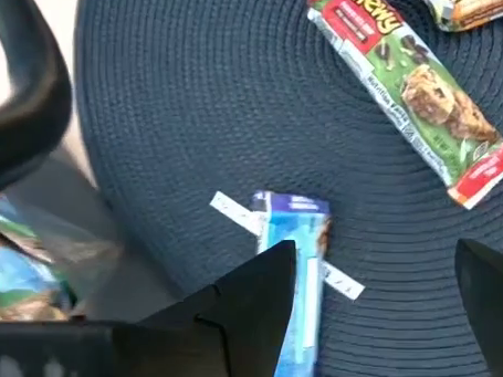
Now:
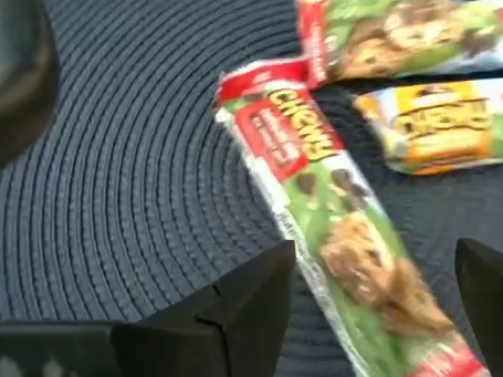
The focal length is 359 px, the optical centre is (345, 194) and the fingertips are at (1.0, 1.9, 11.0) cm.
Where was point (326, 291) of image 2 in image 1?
[409, 123]
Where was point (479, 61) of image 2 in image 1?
out of view
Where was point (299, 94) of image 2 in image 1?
out of view
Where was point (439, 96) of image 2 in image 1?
out of view
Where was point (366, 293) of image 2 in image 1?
[438, 117]
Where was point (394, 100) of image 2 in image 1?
out of view
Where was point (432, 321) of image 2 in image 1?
[485, 130]
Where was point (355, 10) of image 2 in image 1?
out of view
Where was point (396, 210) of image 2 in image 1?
[448, 62]
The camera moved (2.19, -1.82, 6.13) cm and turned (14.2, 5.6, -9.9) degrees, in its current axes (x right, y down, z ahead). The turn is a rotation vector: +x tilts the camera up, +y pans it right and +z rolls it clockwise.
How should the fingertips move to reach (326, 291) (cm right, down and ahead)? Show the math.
Same point in image 1: (409, 123)
Lens distortion: small
With the camera's turn undone = (409, 123) rotated by (-14.2, -5.6, 9.9) degrees = (376, 222)
Disparity in y = 222 - 291 = -69 px
Pixels from centre = 222 - 194 = 28 px
Depth = (focal length · move down - pixels from centre · move ahead) / disparity = (359 · (-1.82) - 28 · 6.13) / (-69) = (-653.38 - 171.64) / (-69) = -825.02 / (-69) = 12.0 cm
Right of the camera = (x - centre x) · depth / focal length = (326 - 345) · 12.0 / 359 = -0.6 cm
Down from the camera = (y - centre y) · depth / focal length = (291 - 194) · 12.0 / 359 = 3.2 cm
Offset = (right, down, depth) - fingertips = (-0.6, 3.2, 12.0) - (1.0, 1.9, 11.0) = (-1.6, 1.3, 1.0) cm
Between the fingers? maybe
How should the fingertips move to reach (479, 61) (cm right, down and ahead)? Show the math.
Same point in image 1: out of view, so can't triangulate
Estimated depth ≈ 14.1 cm
Right of the camera = (x - centre x) · depth / focal length = (479 - 345) · 14.1 / 359 = 5.3 cm
Down from the camera = (y - centre y) · depth / focal length = (61 - 194) · 14.1 / 359 = -5.2 cm
Offset = (right, down, depth) - fingertips = (5.3, -5.2, 14.1) - (1.0, 1.9, 11.0) = (4.3, -7.1, 3.1) cm
Between the fingers? no
